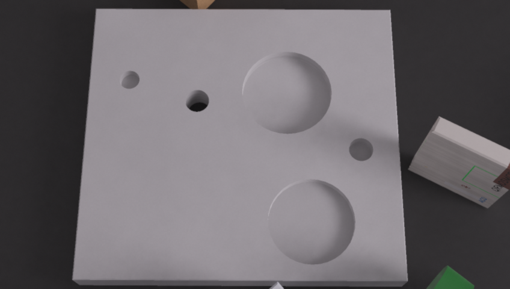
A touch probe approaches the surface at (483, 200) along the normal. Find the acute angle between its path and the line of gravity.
90 deg

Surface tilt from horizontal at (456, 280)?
38 deg

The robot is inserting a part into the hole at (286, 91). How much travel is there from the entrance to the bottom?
0.3 inches

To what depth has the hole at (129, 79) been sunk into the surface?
0.2 inches

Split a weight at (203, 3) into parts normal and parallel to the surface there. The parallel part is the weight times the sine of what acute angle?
90 deg

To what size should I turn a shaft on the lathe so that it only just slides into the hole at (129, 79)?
0.4 inches

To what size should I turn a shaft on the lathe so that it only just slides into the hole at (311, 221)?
1.6 inches

